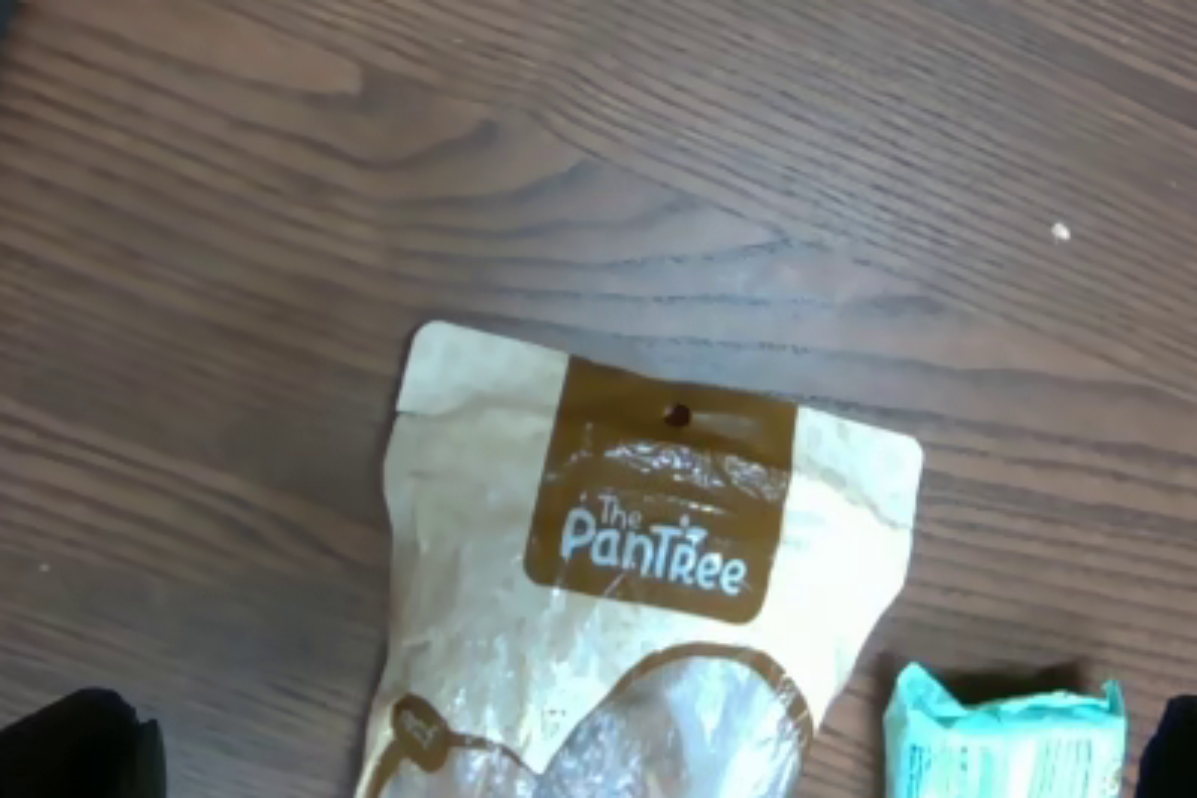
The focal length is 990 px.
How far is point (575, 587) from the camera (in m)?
0.264
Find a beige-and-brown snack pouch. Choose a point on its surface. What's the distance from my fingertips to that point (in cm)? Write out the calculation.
Where the fingertips would meet: pixel (611, 750), depth ≈ 9.5 cm
Beige-and-brown snack pouch: pixel (633, 648), depth ≈ 26.8 cm
Ahead = object depth - fingertip depth = 26.8 - 9.5 = 17.3 cm
Right of the fingertips ≈ 0.4 cm
Down from the fingertips ≈ 3.3 cm
Distance = √(ahead² + right² + down²) = √(17.3² + 0.4² + 3.3²) = 17.6 cm
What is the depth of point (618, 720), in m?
0.268
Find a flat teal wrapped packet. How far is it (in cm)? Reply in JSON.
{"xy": [1002, 796], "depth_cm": 29.0}
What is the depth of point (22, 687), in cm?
28.0
